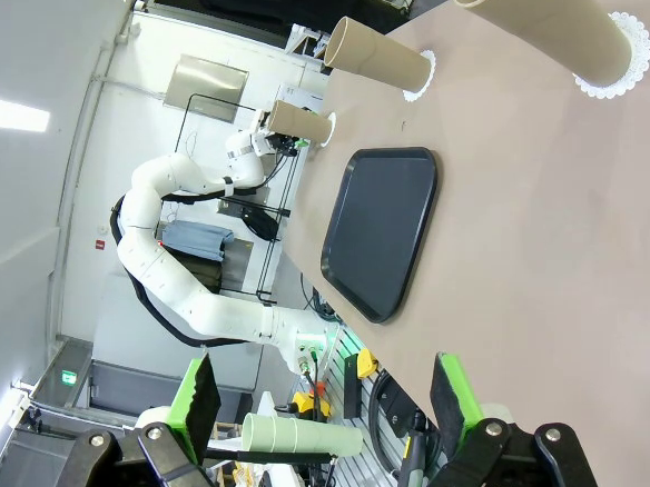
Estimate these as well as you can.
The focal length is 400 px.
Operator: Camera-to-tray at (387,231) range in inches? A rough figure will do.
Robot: Estimated at 24 in.
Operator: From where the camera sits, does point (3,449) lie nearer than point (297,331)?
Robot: no
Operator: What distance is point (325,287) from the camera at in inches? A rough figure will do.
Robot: It's about 32 in away.
